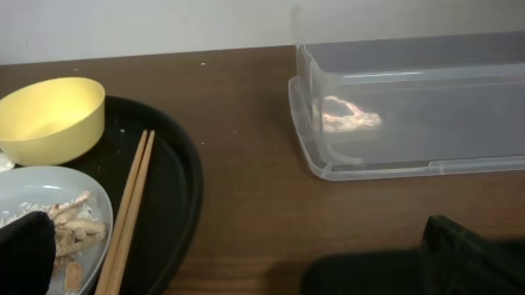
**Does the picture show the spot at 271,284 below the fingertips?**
Yes.

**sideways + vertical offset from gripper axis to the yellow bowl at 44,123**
To center the yellow bowl at 44,123 on the tool axis, the gripper moves 220mm left and 143mm down.

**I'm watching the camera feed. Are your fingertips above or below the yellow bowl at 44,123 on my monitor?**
The fingertips appear below the yellow bowl at 44,123 in the picture.

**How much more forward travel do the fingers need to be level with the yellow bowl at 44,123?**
To be level with the yellow bowl at 44,123, the gripper must still advance 310mm.

